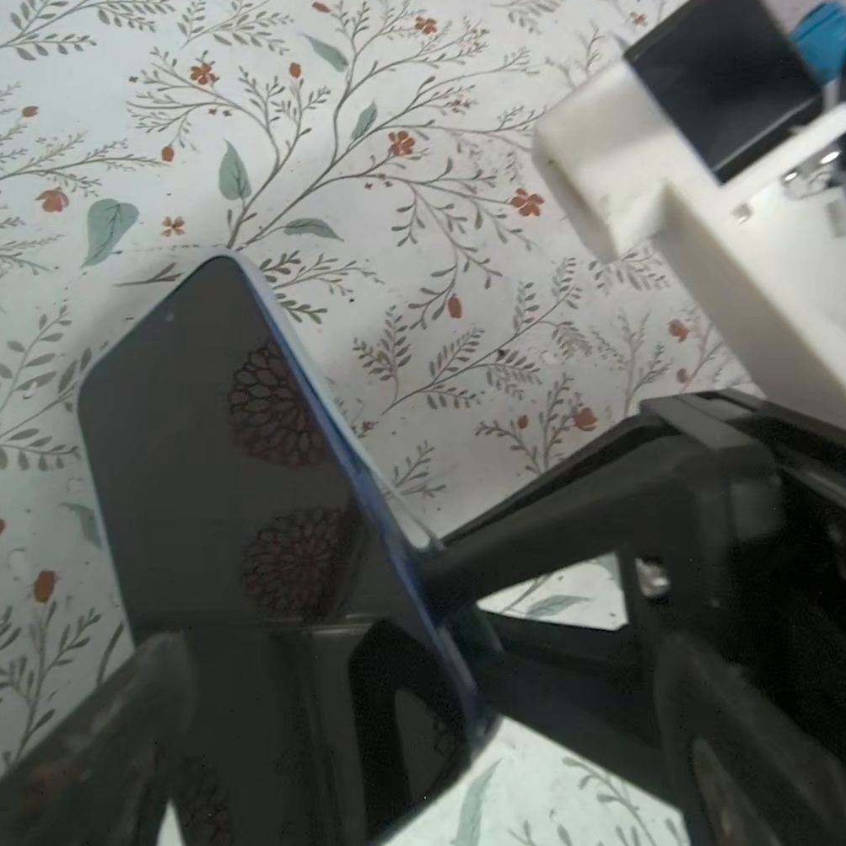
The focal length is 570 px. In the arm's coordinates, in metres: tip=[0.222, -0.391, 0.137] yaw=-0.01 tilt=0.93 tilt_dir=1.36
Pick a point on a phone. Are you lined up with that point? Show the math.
Phone: pixel (255, 541)
Going straight down, the gripper lands at: (378, 662)
Gap right in the image ~ -0.029 m
Gap up in the image ~ 0.026 m
Image right, in the arm's axes = (cos(yaw), sin(yaw)) = (cos(-0.01), sin(-0.01)) = (1.000, -0.010)
Image up, in the arm's axes = (-sin(yaw), cos(yaw)) = (0.010, 1.000)
Move = gap right * image right + gap up * image up = -0.029 * (1.000, -0.010) + 0.026 * (0.010, 1.000) = (-0.029, 0.026) m
New position = tip + move = (0.222, -0.391) + (-0.029, 0.026) = (0.193, -0.365) m
Length of the move = sqrt((-0.029)**2 + 0.026**2) = 0.039 m
Lined up (within 0.02 m)? 0.039 >= 0.02, so no
